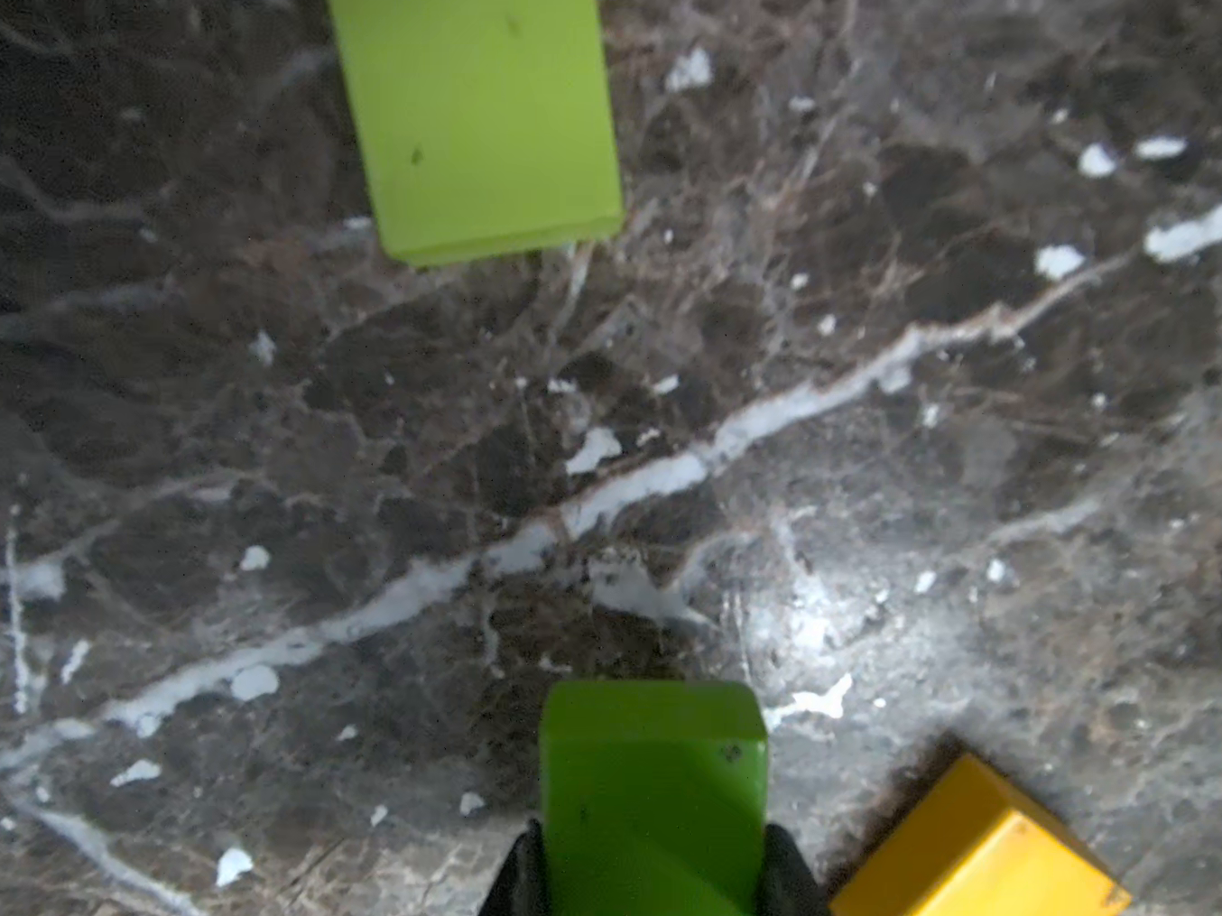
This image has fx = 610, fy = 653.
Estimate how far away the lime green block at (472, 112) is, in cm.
7.0
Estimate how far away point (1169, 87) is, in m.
0.086
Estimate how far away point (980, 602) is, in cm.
10.3
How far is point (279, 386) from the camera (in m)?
0.091
